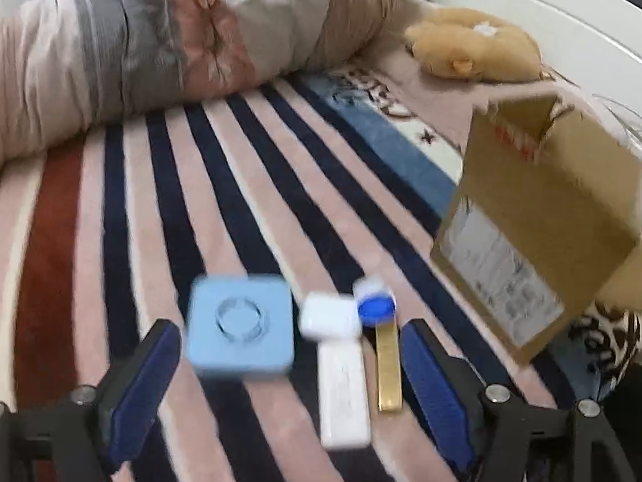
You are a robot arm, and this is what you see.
Would you need to add to the cardboard box @ (553, 223)'s x-coordinate to reach the centre's x?
A) yes B) no
Answer:
B
Does the cardboard box @ (553, 223) lie within pixel columns width / 2 to width?
A) no B) yes
Answer:
B
